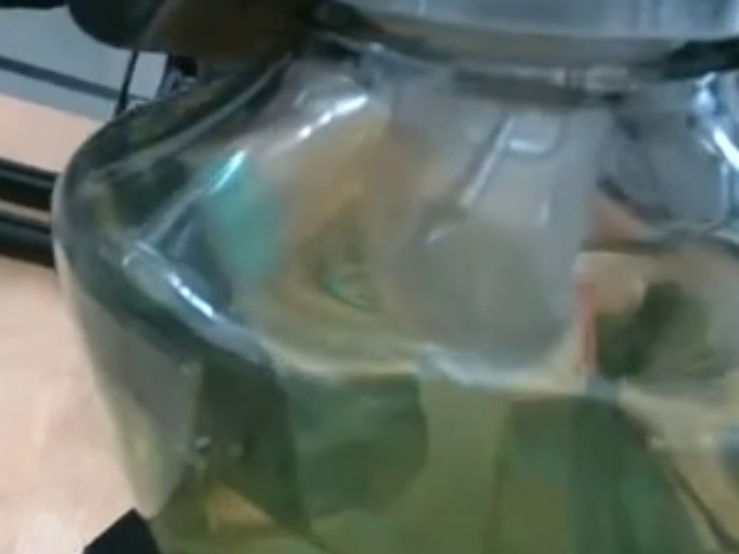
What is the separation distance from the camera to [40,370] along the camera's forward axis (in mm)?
423

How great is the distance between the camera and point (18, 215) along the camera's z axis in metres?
0.493

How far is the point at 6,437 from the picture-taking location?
38.5 cm

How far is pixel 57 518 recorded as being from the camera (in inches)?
14.27

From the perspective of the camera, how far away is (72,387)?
1.386ft
